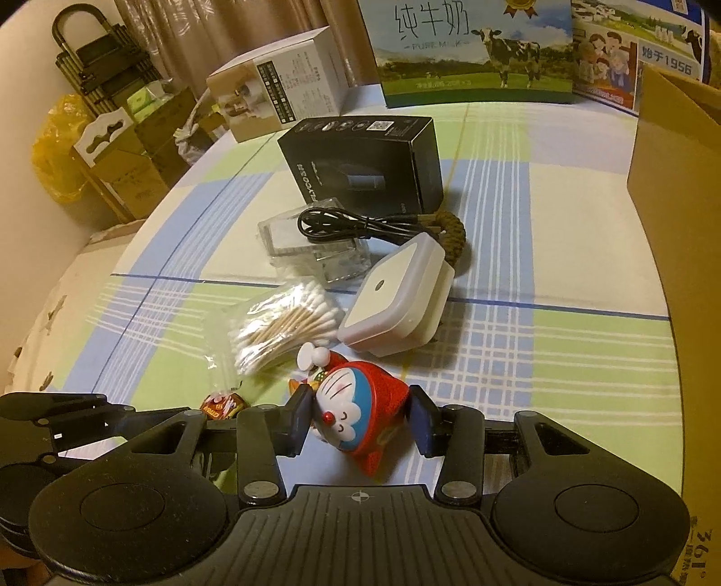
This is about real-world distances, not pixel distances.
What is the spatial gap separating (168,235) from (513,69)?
19.96 inches

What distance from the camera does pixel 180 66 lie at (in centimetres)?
121.7

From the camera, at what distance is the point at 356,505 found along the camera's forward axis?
5.5 cm

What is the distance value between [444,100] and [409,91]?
51 mm

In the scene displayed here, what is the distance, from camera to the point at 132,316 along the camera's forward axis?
305mm

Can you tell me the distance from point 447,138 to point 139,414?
389 millimetres

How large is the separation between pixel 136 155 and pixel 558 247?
1191 millimetres

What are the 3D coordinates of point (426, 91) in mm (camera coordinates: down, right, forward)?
(-306, 92, 389)

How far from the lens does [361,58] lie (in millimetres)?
1103

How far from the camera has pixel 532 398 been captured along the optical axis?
167mm

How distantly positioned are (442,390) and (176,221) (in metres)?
0.395

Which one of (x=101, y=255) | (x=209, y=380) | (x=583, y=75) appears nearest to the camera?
(x=209, y=380)

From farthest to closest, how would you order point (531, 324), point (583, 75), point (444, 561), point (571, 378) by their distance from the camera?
point (583, 75) → point (531, 324) → point (571, 378) → point (444, 561)

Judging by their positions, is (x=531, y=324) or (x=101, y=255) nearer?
(x=531, y=324)

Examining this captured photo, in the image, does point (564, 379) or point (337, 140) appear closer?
point (564, 379)

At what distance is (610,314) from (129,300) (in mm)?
457

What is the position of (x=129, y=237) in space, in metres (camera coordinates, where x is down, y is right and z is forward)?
(-0.291, -0.901, 1.066)

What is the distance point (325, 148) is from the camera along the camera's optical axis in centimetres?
24.5

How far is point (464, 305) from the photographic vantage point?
214mm

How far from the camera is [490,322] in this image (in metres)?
0.202

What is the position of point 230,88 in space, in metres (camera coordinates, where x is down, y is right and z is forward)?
(-0.341, -0.198, 0.403)

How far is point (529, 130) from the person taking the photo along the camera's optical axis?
31.8cm

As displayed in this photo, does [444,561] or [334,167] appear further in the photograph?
[334,167]
